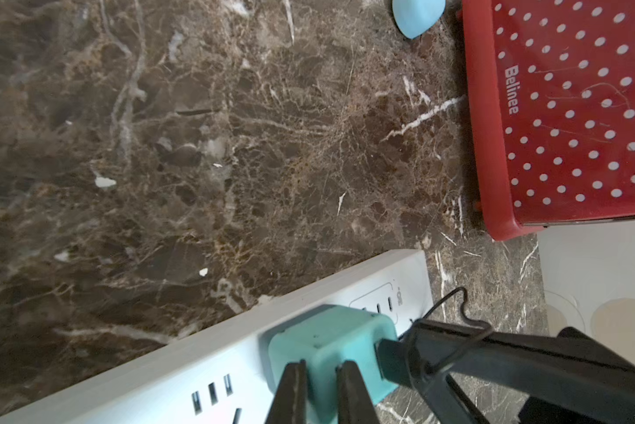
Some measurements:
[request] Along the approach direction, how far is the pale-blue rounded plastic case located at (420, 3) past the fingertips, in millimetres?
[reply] 235 mm
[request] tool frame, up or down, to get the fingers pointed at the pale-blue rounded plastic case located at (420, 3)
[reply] up
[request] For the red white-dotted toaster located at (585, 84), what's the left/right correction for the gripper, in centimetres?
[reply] right: 22.7 cm
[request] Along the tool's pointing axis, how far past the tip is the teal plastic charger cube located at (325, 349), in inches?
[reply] 0.4 in
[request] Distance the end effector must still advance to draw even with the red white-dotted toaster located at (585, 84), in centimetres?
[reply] 20.6 cm
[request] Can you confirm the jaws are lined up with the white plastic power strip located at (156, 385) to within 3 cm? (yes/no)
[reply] no
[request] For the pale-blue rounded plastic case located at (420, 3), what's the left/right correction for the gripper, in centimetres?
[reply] right: 8.6 cm
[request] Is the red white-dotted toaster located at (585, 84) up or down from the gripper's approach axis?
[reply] up
